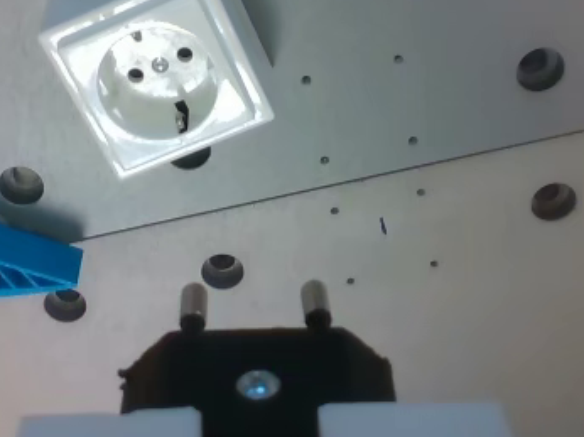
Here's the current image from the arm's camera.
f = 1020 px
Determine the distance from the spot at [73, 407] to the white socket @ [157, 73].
Somewhere around 188 millimetres.
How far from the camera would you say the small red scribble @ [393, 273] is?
No small red scribble in view, so I can't say.
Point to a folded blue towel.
No folded blue towel in view, so I can't say.
